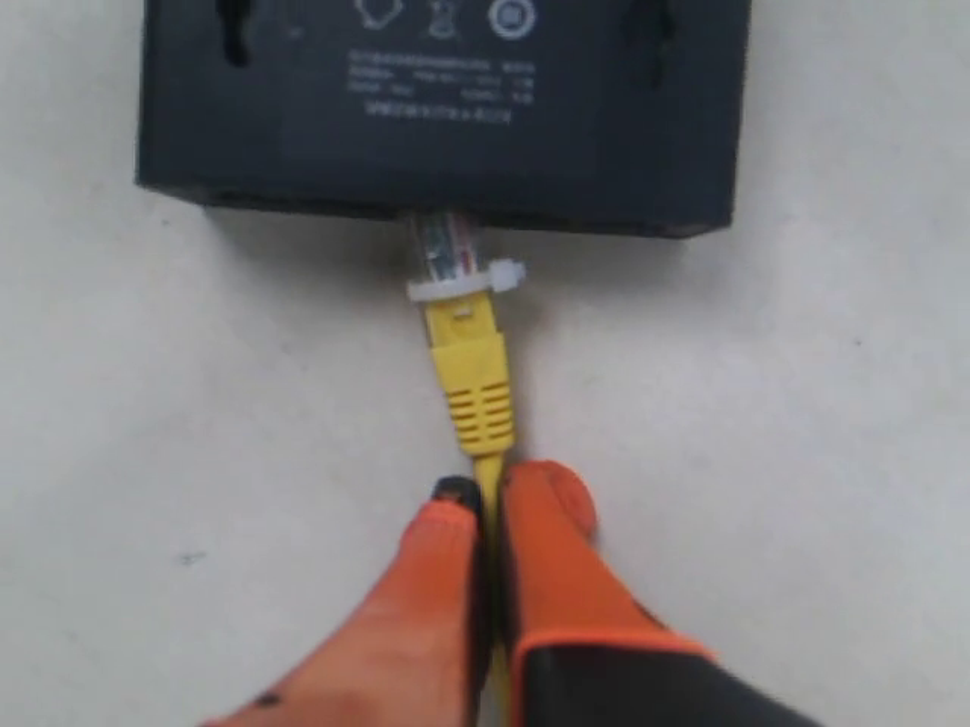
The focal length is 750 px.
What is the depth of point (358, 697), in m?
0.063
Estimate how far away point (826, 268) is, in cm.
12.6
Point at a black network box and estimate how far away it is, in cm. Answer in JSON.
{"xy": [553, 114], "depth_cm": 9.9}
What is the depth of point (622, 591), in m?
0.082
